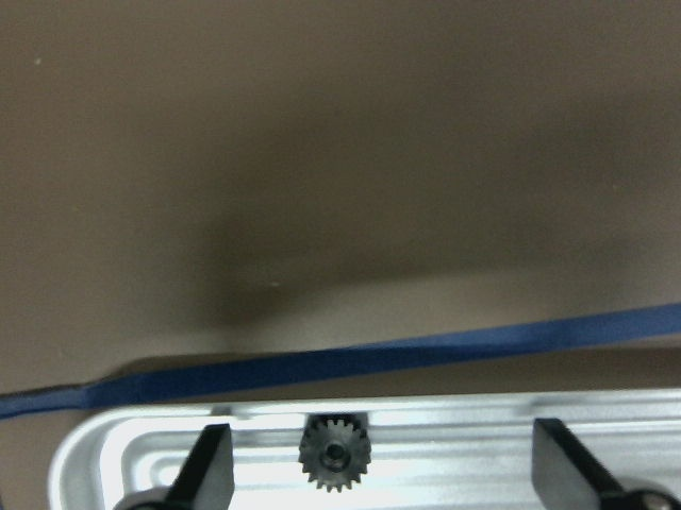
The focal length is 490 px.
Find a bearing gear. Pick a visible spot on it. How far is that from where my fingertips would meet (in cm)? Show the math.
Where the fingertips would meet: pixel (379, 433), depth ≈ 16.0 cm
Bearing gear: pixel (334, 445), depth ≈ 14.9 cm
Ahead = object depth - fingertip depth = 14.9 - 16.0 = -1.1 cm
Right of the fingertips ≈ -1.4 cm
Down from the fingertips ≈ 0.0 cm
Straight-line distance = √(ahead² + right² + down²) = √((-1.1)² + (-1.4)² + 0.0²) = 1.8 cm
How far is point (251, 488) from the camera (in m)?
0.160
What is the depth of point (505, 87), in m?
0.144
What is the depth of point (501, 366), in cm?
15.7
